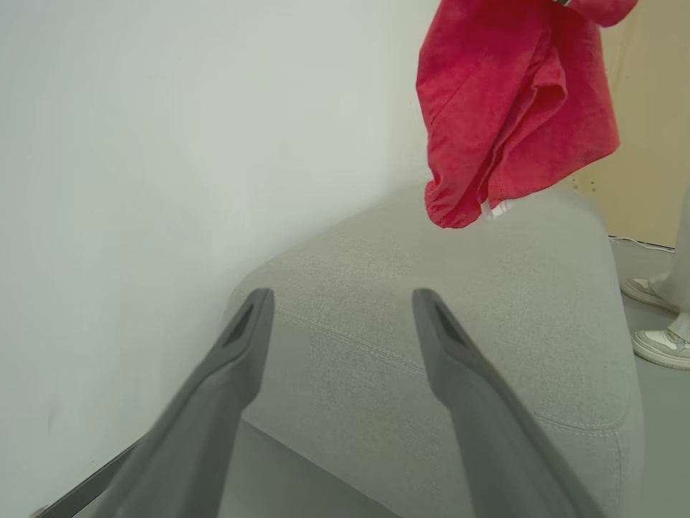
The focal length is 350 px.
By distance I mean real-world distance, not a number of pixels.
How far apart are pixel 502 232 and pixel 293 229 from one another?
0.445m

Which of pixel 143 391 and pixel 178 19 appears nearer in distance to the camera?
pixel 178 19

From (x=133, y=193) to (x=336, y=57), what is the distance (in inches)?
20.13

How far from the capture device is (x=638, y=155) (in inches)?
68.14

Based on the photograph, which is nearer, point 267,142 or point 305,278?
point 305,278

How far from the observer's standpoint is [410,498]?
41.0cm

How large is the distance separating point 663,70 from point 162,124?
2.236 metres

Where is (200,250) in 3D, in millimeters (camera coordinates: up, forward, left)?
(15, 606, 247)

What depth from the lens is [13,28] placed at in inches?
12.57

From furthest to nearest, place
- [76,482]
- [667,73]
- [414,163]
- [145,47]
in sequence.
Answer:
[667,73]
[414,163]
[76,482]
[145,47]

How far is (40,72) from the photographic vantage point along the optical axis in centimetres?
35.2

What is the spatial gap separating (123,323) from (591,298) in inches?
26.54

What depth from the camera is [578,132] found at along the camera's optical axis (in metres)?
0.277

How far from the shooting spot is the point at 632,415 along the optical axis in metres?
0.339

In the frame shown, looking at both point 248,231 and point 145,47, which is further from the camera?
point 248,231

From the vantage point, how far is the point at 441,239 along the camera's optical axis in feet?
2.031

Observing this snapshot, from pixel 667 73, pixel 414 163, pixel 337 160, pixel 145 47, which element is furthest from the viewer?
pixel 667 73

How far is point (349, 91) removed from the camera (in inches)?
32.43

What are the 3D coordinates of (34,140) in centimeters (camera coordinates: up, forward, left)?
(12.8, 36.7, 33.8)

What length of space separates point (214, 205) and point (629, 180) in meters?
2.120

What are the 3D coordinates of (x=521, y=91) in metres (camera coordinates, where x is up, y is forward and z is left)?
(0.132, 0.266, -0.138)

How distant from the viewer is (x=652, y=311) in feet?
3.470

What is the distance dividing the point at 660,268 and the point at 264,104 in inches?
66.47
